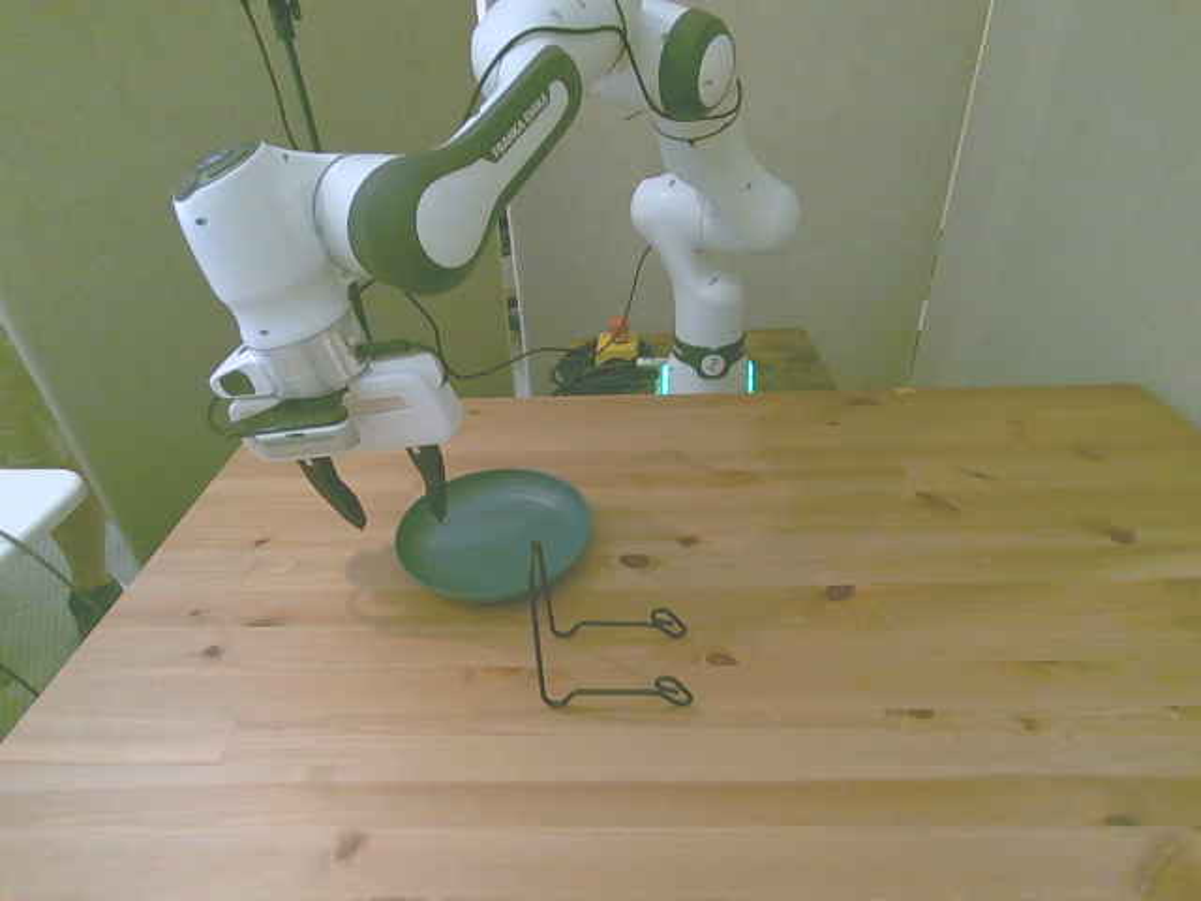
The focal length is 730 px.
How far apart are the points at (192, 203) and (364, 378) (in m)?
0.170
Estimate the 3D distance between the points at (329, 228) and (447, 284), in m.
0.098
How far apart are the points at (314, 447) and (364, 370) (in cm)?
10.2
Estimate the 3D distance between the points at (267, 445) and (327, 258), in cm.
19.0
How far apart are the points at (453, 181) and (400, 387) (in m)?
0.170
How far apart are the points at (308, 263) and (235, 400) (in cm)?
15.3
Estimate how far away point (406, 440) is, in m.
0.631
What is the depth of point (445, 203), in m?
0.514
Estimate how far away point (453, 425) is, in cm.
62.5
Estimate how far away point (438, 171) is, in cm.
51.3
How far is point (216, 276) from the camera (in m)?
0.524
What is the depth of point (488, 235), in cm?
56.2
